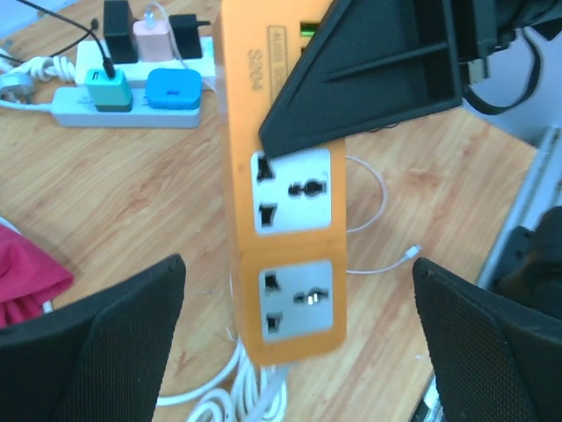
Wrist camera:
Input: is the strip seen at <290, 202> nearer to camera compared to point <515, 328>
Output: No
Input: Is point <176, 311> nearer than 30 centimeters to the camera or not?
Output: Yes
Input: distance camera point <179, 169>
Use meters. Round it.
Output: 0.47
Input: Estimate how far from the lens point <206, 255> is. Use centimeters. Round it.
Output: 41
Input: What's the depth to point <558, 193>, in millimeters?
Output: 495
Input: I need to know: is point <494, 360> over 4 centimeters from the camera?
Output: Yes
